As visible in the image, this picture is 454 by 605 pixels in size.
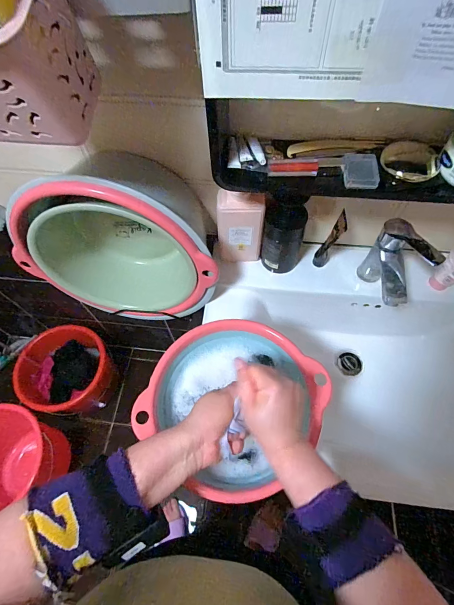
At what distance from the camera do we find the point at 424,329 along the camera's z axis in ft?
2.351

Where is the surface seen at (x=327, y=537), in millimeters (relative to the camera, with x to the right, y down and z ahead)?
(102, 240, 320)

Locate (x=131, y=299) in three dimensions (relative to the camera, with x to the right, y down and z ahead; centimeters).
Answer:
(-23.2, -0.7, 76.4)

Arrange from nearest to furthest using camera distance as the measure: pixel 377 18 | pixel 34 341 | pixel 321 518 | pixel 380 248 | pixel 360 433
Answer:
pixel 377 18, pixel 321 518, pixel 380 248, pixel 360 433, pixel 34 341

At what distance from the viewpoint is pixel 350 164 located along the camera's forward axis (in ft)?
1.481

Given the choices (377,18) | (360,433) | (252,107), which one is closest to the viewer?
(377,18)

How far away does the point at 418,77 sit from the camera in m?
0.288

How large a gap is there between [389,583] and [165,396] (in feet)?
1.196

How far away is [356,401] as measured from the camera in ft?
2.523

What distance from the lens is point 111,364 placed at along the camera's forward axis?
1.315 m

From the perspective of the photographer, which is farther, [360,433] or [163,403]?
[360,433]

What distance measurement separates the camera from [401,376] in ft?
2.421

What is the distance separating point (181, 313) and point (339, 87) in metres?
0.534

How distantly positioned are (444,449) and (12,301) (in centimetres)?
170.9

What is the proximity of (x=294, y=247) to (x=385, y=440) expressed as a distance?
19.66 inches

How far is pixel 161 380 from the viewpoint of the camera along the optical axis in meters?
0.515

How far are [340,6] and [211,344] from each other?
1.542 feet

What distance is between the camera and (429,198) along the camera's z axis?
18.03 inches

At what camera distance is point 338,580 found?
307 millimetres

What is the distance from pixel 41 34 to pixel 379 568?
1.762ft

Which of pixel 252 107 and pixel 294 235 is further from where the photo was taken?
pixel 294 235

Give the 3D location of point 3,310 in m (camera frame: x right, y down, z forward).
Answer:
(-1.063, 0.037, 1.492)

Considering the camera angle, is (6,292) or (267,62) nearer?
(267,62)
